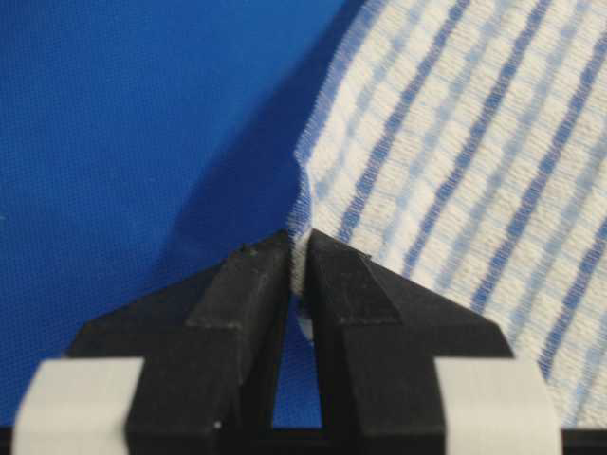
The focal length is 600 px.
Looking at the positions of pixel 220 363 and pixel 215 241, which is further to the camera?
pixel 215 241

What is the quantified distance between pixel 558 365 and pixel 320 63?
0.405ft

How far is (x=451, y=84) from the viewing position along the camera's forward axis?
0.200 m

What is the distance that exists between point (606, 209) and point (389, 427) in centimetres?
16.0

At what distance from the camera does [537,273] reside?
0.190m

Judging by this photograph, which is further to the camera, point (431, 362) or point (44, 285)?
point (44, 285)

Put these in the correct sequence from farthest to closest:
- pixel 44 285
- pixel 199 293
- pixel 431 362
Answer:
pixel 44 285 > pixel 199 293 > pixel 431 362

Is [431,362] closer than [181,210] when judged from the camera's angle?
Yes

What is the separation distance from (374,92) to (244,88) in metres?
0.043

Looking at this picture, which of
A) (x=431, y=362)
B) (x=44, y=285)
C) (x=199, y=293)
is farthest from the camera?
(x=44, y=285)

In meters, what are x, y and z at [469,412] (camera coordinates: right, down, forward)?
(0.020, 0.022, 0.069)

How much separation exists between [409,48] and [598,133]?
7.0 centimetres

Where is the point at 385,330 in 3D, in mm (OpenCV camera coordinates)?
(14, 16, 90)

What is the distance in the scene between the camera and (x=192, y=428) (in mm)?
68

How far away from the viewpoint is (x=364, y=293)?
10.8 centimetres

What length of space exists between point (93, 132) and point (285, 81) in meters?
0.065

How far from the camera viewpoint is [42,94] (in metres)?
0.196

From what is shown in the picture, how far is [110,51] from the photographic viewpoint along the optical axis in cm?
20.1

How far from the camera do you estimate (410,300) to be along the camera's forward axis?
0.338 ft

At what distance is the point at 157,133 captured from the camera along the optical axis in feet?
0.641

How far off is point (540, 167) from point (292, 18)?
97 mm

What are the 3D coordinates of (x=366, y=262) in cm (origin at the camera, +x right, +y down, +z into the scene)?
(1.6, 0.8, 13.1)

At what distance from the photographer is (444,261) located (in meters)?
0.188
